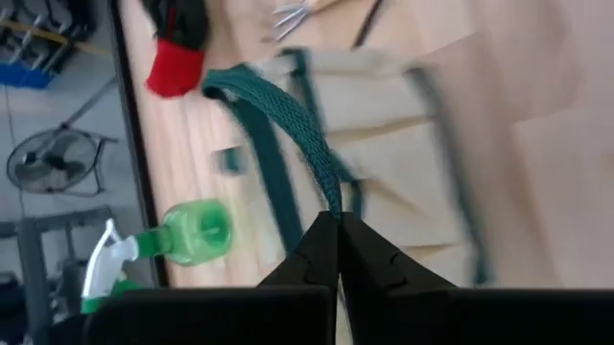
Along the camera's optical axis, how much farther is the spot at pixel [351, 78] than the spot at pixel [503, 173]? Answer in m. Digits only. -> 0.06
Along the camera's optical axis, how much farther is the spot at pixel [8, 214] than the spot at pixel [64, 171]? Answer in m. Digits only. -> 0.39
Along the camera's optical axis, how much farther is the spot at pixel [49, 240] than the spot at pixel [343, 128]? Answer in m. Digits only. -> 2.36
What's the 3D distance the spot at pixel [64, 171] to the spot at pixel [48, 205]? Answer in m. Digits only. -> 0.58
